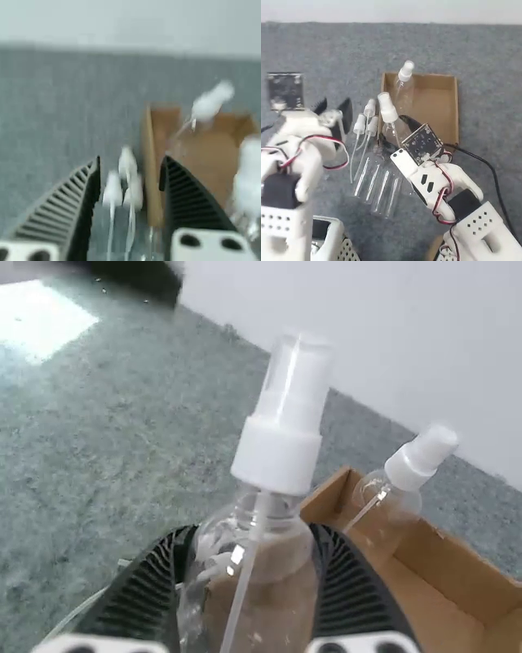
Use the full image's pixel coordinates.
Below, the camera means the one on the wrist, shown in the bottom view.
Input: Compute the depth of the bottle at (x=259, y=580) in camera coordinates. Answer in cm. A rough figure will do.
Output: roughly 11 centimeters
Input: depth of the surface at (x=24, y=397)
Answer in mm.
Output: roughly 348 millimeters
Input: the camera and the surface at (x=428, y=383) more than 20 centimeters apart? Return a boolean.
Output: true
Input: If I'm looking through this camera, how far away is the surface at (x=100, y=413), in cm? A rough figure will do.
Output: roughly 35 centimeters
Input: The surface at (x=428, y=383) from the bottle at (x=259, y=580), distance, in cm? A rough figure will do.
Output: roughly 38 centimeters
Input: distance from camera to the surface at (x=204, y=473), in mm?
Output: roughly 321 millimeters
